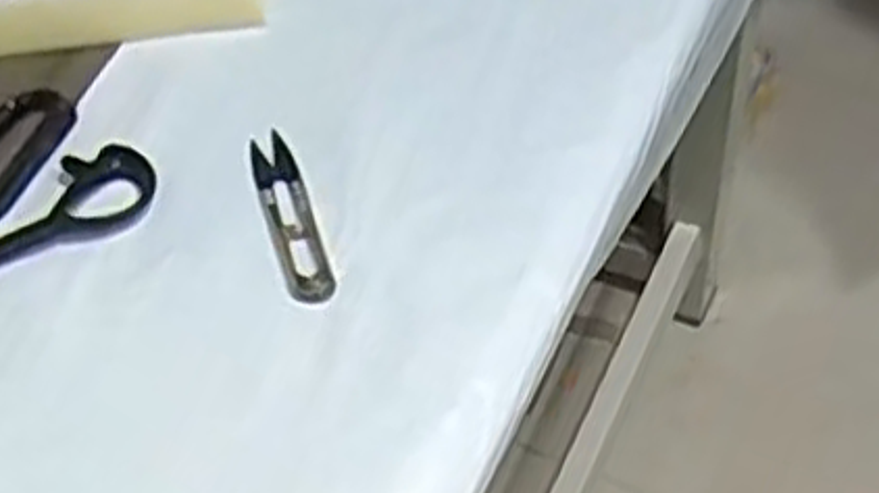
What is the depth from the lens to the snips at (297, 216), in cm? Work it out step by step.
Edge pixels: (271, 131), (325, 303)
True span across the line of sight: about 8.2 cm
Span in pixels = sqrt((325 - 271)^2 + (303 - 131)^2) = 180 px
Focal length: about 1300 px
Depth = focal length * true span / span in pixels = 1300 * 8.2 / 180 = 59.2 cm
